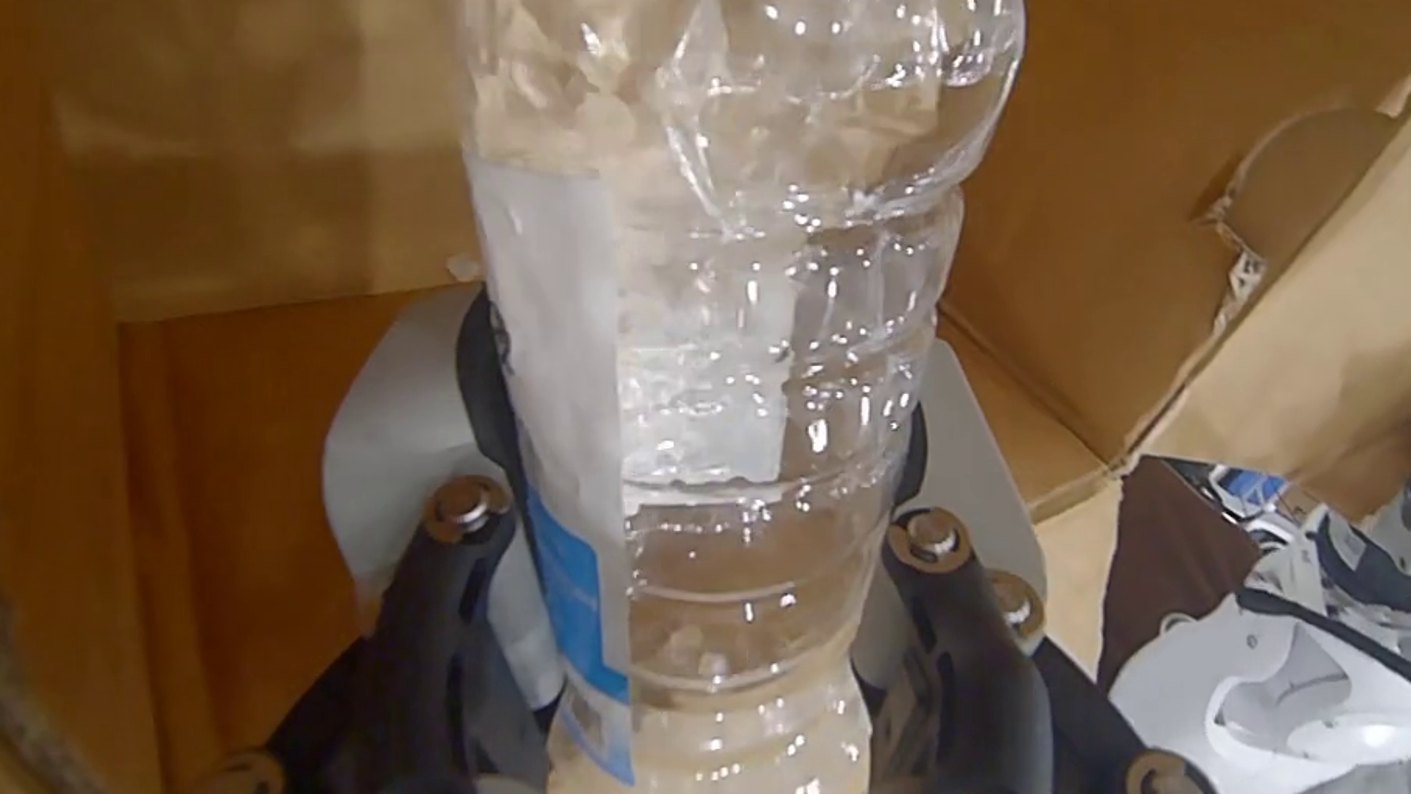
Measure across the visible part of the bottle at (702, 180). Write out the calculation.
True size ≈ 5.5 cm
Edges: (473, 204), (984, 151)
Size in pixels = √((984 - 473)² + (204 - 151)²) = 514 px
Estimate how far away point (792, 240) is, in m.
0.076
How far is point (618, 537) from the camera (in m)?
0.090
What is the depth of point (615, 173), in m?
0.071
